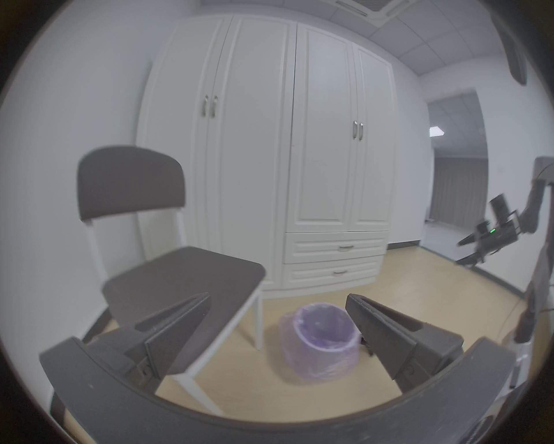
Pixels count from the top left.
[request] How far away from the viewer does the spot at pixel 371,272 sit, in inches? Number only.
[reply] 39.0
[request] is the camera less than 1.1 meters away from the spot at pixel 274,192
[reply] yep
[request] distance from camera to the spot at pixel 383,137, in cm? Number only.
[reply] 74.8
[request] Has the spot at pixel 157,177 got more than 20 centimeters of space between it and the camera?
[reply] yep
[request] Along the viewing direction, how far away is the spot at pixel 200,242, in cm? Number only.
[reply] 71.4
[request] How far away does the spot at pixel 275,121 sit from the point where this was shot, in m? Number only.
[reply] 0.632
